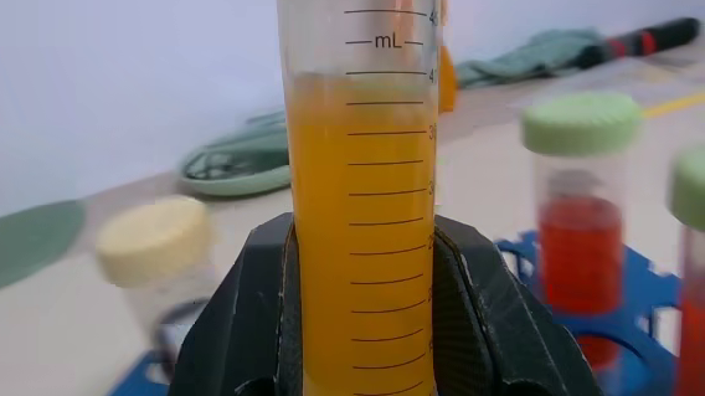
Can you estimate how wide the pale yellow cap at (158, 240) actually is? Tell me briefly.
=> Probably around 3.5cm.
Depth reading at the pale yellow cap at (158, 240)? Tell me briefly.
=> I'd say 14.7cm.
